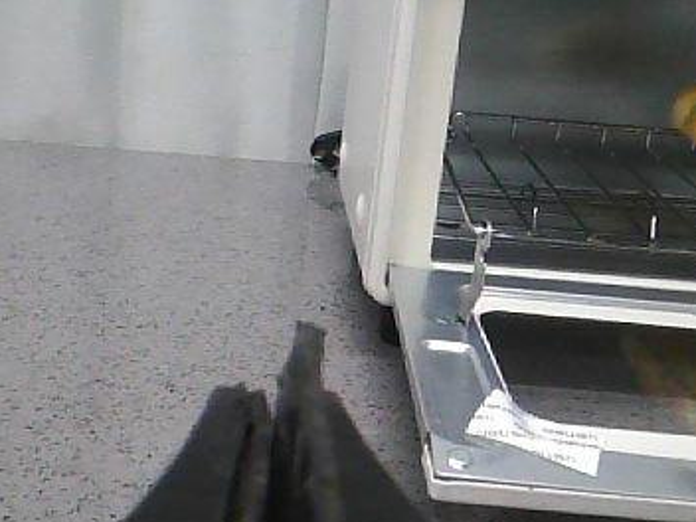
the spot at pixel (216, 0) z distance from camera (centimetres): 73.8
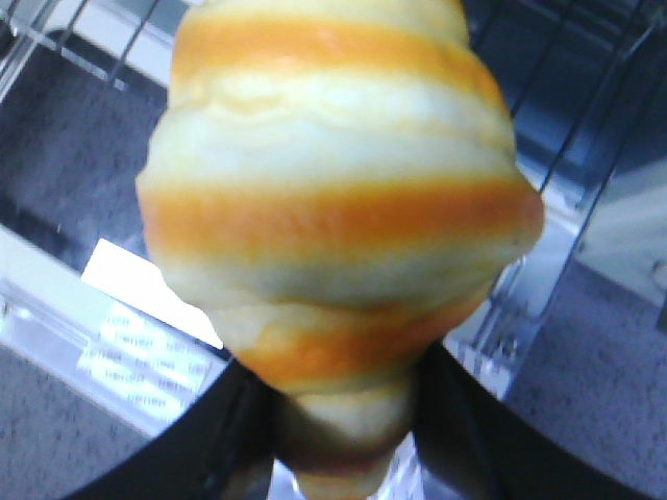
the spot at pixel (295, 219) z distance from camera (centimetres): 7.2
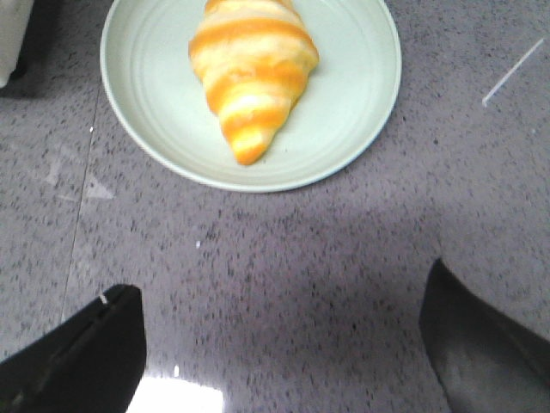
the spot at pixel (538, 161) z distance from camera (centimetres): 30.1
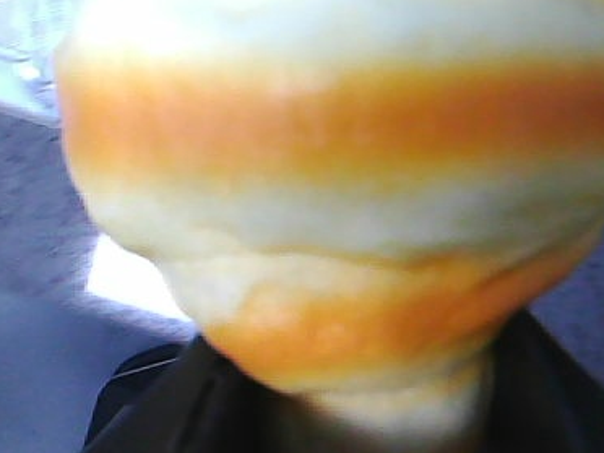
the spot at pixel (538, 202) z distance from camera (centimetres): 8.5
